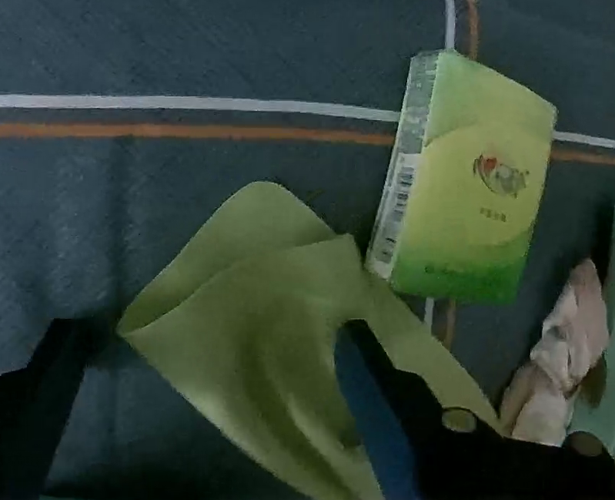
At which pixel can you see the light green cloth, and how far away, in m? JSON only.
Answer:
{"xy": [255, 317], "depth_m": 0.115}

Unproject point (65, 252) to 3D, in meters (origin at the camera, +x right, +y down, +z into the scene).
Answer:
(-0.059, 0.001, 0.106)

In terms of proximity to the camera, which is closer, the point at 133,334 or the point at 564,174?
the point at 133,334

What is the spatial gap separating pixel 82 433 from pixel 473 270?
11.7 cm

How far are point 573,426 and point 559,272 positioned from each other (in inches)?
2.57

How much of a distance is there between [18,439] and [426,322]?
11.7 centimetres

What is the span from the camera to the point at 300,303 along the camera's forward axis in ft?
0.392

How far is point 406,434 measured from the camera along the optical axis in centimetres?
8.3

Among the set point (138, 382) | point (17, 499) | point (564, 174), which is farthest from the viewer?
point (564, 174)

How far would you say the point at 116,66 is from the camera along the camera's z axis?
0.101 metres

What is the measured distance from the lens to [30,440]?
7.3 cm

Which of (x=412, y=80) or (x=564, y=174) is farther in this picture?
(x=564, y=174)

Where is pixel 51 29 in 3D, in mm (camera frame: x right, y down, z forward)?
(-61, -54, 94)

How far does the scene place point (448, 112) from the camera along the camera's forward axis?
11.3 centimetres

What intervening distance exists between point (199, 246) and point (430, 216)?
58 mm

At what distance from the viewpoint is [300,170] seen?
12.2 cm

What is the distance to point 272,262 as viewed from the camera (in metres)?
0.112

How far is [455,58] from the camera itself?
0.367 feet
